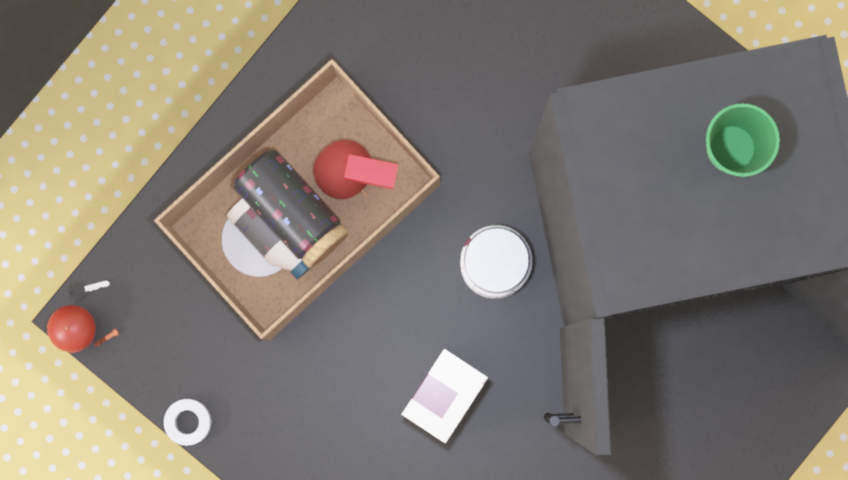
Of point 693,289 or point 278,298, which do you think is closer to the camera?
point 693,289

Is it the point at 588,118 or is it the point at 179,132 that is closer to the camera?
the point at 588,118

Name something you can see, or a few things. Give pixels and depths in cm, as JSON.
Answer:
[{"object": "jar", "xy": [290, 208], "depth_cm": 253.7}, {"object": "box", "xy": [444, 396], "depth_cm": 246.8}]

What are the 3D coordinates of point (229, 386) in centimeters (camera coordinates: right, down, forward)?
(-25.3, 19.0, 264.6)

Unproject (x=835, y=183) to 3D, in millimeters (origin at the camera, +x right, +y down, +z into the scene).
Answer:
(414, -57, 2049)

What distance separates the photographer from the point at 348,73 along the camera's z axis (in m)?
2.668

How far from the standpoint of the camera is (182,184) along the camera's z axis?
104.81 inches

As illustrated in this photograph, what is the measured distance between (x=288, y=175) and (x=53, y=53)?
819 mm

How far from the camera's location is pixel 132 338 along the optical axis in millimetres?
2651

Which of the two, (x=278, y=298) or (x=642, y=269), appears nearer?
(x=642, y=269)

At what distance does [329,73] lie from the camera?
8.519 feet

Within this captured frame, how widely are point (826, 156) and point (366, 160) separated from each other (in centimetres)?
69.9

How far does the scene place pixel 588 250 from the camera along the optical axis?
2048 millimetres

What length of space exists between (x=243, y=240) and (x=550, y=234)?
40.8cm

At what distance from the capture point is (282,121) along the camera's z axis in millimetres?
2630

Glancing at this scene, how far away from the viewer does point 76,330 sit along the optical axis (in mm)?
2598

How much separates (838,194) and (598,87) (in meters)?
0.264

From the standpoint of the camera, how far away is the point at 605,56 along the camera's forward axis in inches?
104.88
